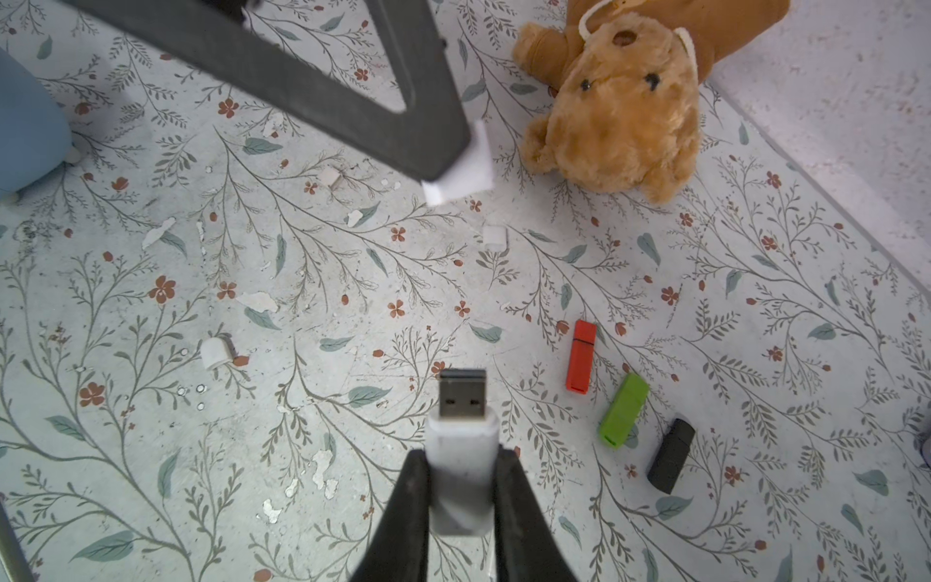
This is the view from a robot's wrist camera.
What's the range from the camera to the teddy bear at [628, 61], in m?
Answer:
Estimated at 0.240 metres.
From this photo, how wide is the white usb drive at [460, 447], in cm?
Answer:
I'd estimate 2.0 centimetres.
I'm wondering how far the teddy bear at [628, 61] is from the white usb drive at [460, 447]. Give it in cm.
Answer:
Approximately 27.6 centimetres.
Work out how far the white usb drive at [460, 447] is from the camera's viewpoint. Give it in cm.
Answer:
Close to 8.9 centimetres.
